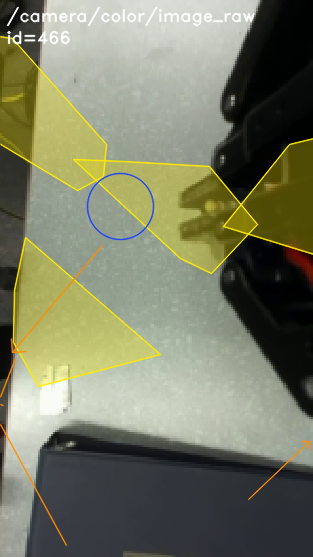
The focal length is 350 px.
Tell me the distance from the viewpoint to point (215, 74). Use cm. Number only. 30.3
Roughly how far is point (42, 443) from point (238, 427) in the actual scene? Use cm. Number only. 16.1
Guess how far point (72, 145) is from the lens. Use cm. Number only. 30.6
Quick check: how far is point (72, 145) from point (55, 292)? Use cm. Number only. 12.7
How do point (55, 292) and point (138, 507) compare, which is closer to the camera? point (138, 507)
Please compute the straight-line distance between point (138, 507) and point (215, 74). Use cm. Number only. 35.0
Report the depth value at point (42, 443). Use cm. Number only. 28.9
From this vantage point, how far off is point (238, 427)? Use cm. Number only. 28.0
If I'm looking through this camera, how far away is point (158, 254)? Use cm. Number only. 29.5
